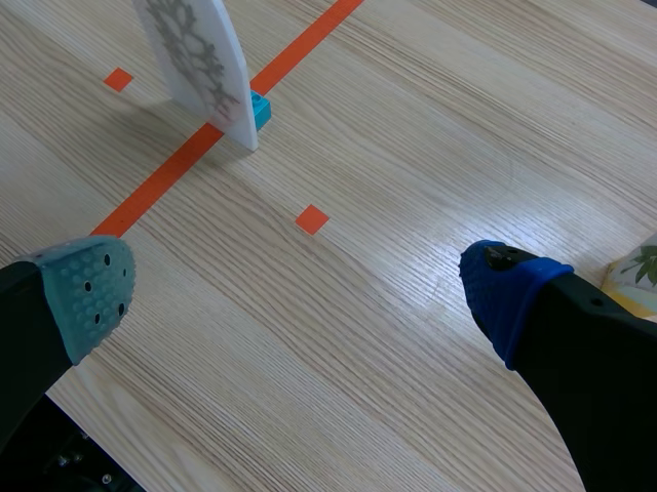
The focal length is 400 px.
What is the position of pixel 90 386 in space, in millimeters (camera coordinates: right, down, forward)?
(-165, 97, 268)

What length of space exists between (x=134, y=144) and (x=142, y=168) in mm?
25

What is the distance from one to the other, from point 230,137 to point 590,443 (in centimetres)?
32.2

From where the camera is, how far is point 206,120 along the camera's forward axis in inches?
13.28

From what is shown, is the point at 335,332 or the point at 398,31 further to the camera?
the point at 398,31

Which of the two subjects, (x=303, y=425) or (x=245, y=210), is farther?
(x=245, y=210)

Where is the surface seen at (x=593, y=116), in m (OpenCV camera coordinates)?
(0.235, -0.116, 0.360)

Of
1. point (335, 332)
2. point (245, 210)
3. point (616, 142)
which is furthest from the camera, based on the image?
point (616, 142)

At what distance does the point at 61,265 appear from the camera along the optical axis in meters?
0.084

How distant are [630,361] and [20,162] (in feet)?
1.327

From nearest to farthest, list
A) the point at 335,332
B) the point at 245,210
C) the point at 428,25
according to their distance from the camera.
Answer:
the point at 335,332 → the point at 245,210 → the point at 428,25

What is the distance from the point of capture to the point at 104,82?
13.70 inches

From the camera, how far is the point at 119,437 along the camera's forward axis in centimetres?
25.9

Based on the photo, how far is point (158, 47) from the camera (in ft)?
0.929

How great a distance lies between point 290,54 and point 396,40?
10.2cm

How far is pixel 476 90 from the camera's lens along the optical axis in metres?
0.363

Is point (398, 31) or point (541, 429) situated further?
point (398, 31)

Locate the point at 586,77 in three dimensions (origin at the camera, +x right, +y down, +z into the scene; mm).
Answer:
(237, -158, 373)

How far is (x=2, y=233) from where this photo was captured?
0.300 meters

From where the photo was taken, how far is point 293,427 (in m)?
0.267

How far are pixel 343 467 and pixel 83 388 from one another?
7.16 inches

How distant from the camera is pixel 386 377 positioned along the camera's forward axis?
0.280 m

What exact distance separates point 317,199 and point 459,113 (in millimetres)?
151
